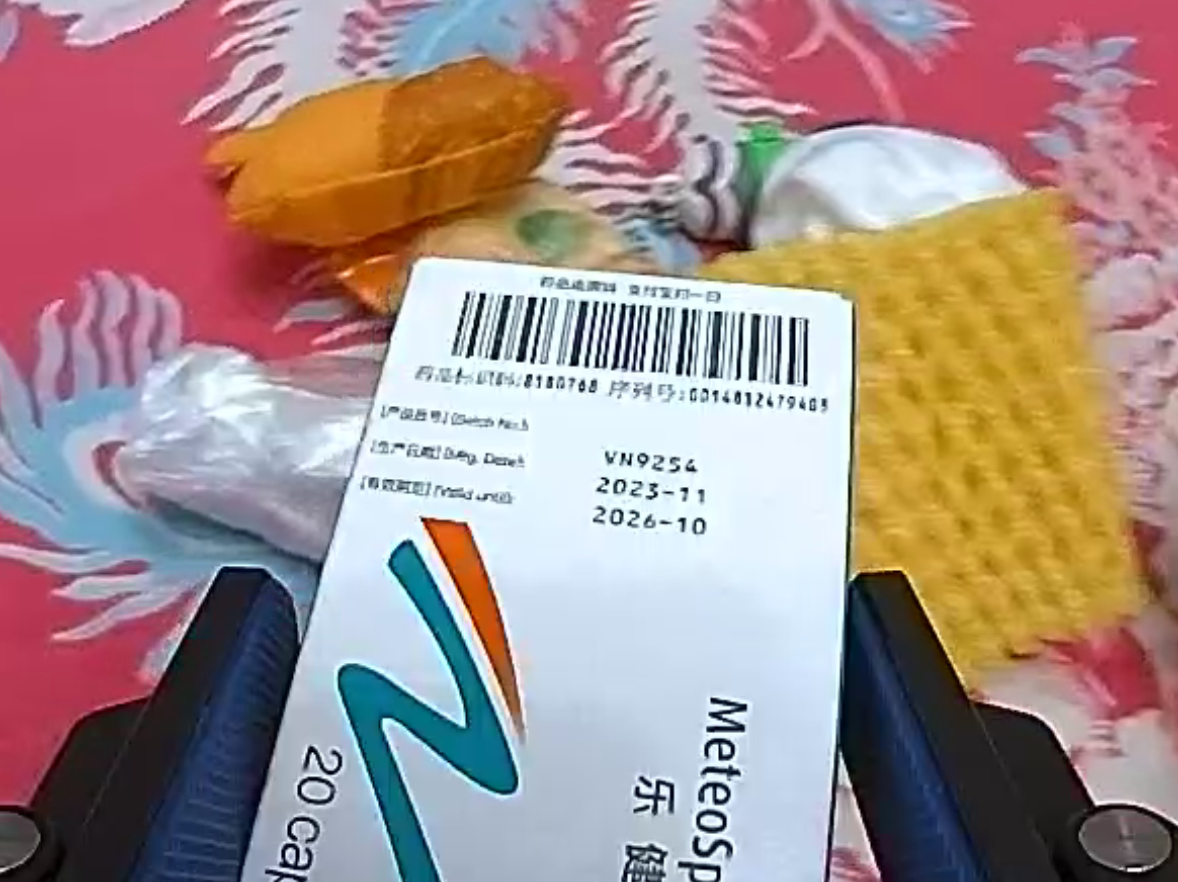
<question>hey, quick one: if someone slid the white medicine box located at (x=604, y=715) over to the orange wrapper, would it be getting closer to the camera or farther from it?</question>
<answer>Farther</answer>
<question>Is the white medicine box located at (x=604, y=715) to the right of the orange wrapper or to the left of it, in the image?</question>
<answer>Right</answer>
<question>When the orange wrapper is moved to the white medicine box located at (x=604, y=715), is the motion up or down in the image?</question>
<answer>Down</answer>
